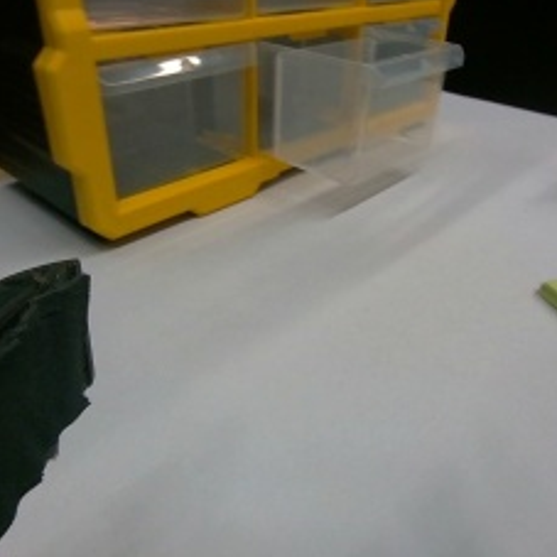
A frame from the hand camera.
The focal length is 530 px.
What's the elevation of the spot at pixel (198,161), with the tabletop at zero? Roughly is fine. about 34 mm
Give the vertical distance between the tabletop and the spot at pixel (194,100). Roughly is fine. about 75 mm
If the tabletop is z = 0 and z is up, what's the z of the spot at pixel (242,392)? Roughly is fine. about 0 mm
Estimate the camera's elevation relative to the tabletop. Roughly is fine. about 171 mm
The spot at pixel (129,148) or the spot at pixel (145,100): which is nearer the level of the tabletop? the spot at pixel (129,148)
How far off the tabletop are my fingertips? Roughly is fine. about 104 mm
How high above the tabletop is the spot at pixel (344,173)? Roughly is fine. about 32 mm
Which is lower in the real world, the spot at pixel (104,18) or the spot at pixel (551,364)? the spot at pixel (551,364)
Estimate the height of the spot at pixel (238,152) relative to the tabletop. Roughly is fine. about 30 mm
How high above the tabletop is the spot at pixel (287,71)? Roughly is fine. about 90 mm
